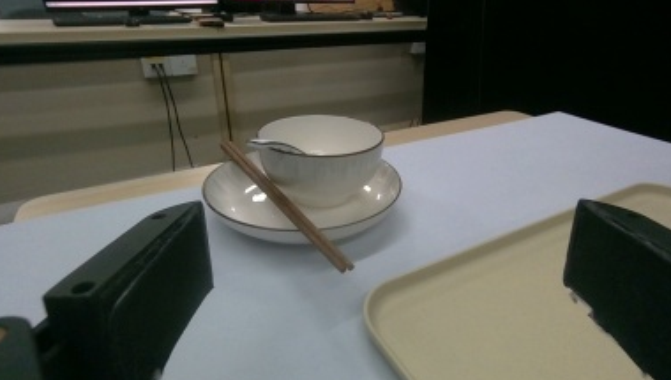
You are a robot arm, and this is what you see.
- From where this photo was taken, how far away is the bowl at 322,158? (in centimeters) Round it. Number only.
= 30
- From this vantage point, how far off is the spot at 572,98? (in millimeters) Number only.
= 1162
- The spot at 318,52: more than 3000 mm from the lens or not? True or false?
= false
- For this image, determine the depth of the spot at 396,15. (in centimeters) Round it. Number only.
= 174
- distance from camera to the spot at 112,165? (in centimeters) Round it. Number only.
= 132
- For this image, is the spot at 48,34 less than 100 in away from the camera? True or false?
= true
